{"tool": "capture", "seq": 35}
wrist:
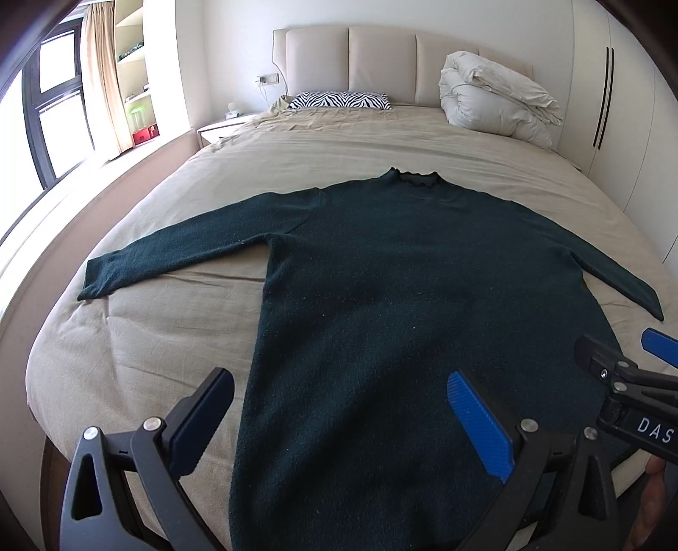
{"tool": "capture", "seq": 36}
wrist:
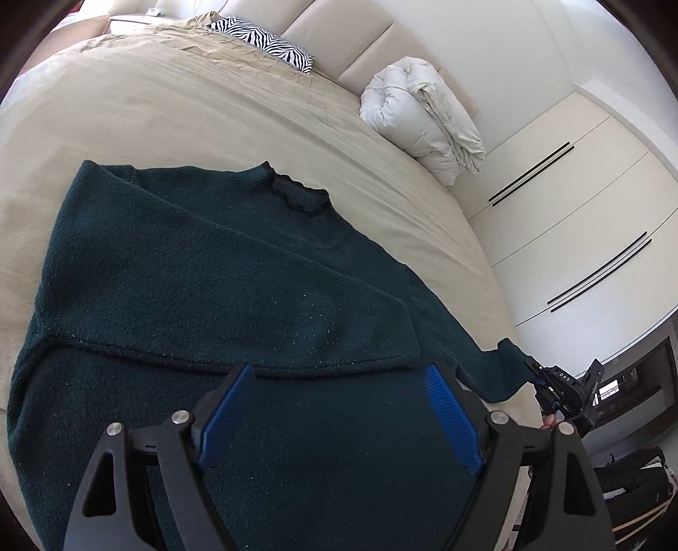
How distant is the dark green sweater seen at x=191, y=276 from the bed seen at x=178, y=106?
30.0 centimetres
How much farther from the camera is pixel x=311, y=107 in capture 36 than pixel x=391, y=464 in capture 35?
47.9 centimetres
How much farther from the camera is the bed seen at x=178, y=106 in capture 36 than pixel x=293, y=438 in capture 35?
8.0 centimetres
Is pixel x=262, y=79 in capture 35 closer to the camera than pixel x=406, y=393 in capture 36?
no
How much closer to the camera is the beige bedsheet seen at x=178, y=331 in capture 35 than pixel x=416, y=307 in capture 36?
13.4 centimetres
